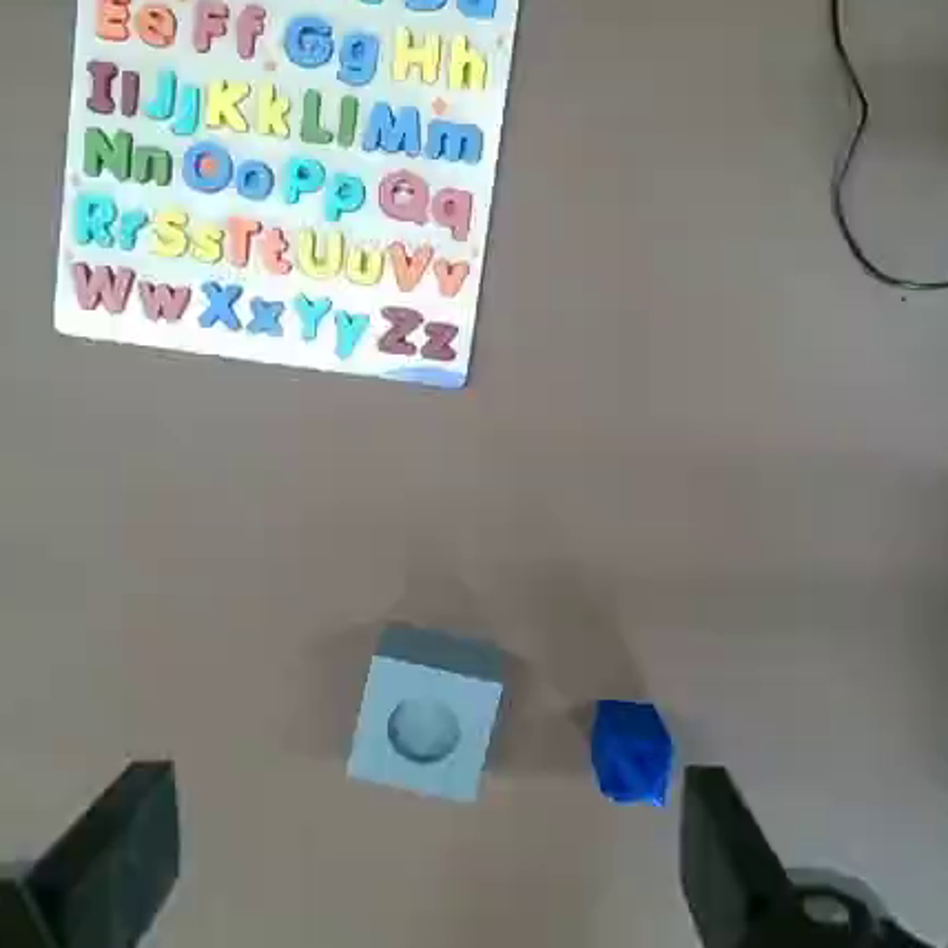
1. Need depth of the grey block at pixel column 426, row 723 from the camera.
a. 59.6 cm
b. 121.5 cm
a.
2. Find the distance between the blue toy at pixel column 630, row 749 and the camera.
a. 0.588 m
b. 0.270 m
a.
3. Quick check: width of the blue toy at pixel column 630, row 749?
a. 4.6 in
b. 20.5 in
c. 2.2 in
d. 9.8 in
c.
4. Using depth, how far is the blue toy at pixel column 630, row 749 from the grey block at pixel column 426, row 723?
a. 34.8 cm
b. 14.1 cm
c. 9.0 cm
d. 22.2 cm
b.
